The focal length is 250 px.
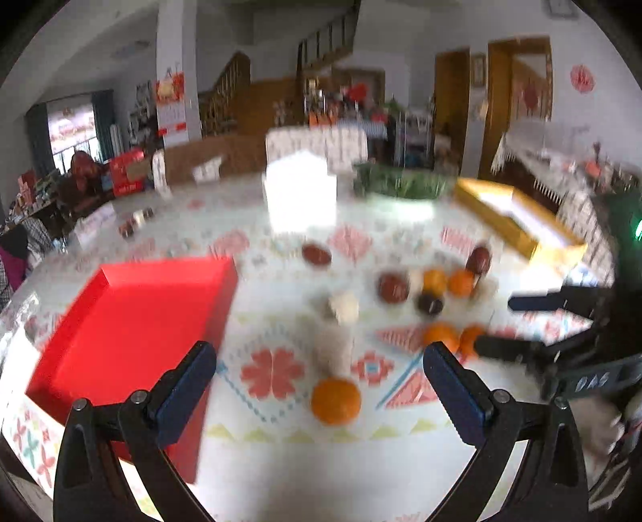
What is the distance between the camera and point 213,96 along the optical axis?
2.72m

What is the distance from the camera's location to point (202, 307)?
25.0 cm

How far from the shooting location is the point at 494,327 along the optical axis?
218mm

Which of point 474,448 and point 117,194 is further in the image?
point 117,194

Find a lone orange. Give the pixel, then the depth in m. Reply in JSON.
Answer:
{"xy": [336, 401], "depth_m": 0.146}

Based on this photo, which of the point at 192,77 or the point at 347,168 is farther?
the point at 192,77

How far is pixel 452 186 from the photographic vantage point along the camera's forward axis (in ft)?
2.05

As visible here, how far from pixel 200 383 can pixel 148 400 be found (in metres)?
0.03

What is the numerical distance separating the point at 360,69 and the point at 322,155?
4.22 meters

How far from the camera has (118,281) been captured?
275 millimetres

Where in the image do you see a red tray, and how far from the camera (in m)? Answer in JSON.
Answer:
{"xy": [132, 321], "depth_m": 0.227}

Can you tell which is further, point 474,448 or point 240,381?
point 240,381

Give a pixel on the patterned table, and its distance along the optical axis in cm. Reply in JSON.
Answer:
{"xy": [281, 449], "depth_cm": 14.0}

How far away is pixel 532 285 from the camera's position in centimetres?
26.8

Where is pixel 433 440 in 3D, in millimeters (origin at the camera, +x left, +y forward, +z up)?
(-84, 137, -126)

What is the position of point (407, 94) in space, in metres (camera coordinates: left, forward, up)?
(-1.691, 3.652, 3.385)

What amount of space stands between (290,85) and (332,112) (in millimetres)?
1519

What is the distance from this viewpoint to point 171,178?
0.82 meters

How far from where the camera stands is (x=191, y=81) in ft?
5.82

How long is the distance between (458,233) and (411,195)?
11.7cm
